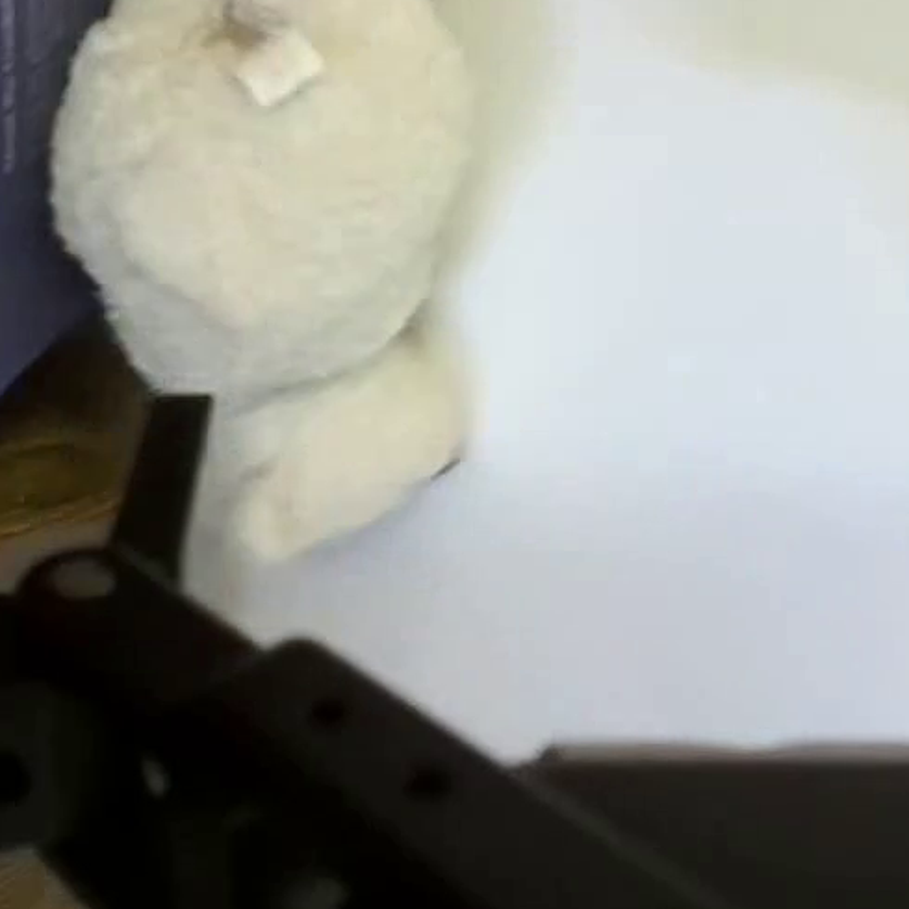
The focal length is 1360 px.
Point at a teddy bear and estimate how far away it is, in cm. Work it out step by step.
Pixel: (266, 119)
Edge pixels: (92, 277), (474, 123)
Span in the image = sqrt((474 - 92)^2 + (277 - 123)^2) = 412 px
Real span ≈ 9.5 cm
Distance = focal length * real span / span in the image = 1360 * 9.5 / 412 = 31.4 cm
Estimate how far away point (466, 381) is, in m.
0.36
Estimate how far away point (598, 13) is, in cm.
31.7
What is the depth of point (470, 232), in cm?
34.8
